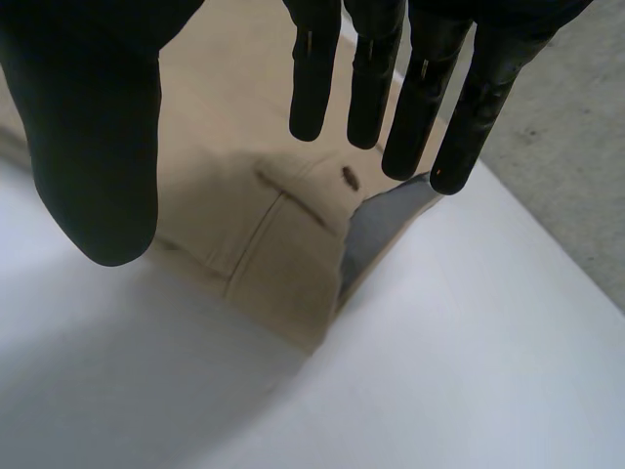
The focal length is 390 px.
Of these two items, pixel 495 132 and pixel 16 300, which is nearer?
pixel 16 300

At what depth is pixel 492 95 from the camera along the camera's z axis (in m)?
0.109

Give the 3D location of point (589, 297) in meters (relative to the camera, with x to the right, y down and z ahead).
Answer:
(0.350, 0.083, 0.475)

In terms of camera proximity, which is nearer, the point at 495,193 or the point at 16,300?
the point at 16,300

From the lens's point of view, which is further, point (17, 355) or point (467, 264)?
point (467, 264)

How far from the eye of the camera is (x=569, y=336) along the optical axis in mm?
352

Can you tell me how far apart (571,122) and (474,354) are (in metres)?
0.442

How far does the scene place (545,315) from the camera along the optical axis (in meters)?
0.349

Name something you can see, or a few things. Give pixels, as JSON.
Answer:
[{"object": "button", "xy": [348, 178]}]

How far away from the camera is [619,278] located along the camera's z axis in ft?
1.702

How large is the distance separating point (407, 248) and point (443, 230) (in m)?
0.076

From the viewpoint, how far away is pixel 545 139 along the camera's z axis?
0.545 metres

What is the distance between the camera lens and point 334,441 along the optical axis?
15.1cm

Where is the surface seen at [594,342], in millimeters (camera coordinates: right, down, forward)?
(286, 112, 382)

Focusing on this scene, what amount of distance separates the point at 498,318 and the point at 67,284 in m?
0.281

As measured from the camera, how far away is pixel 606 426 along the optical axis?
0.941 ft

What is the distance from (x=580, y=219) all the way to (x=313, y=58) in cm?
55.1

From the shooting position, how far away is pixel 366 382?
178mm
